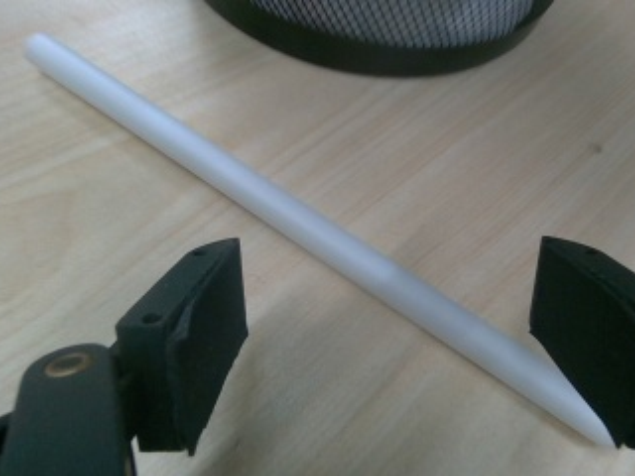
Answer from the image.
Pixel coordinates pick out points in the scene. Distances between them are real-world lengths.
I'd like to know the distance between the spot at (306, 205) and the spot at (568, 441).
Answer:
106 mm.
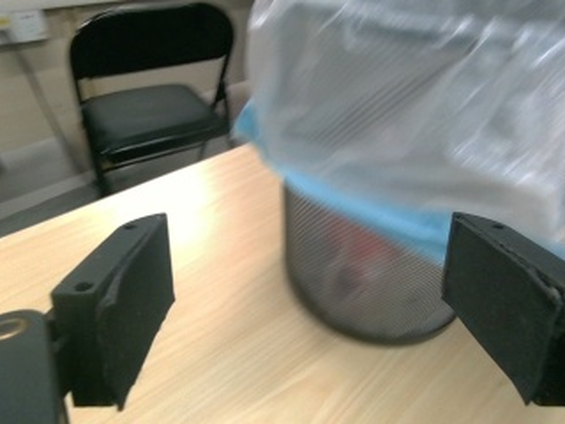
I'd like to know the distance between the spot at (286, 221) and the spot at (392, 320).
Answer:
124 mm.
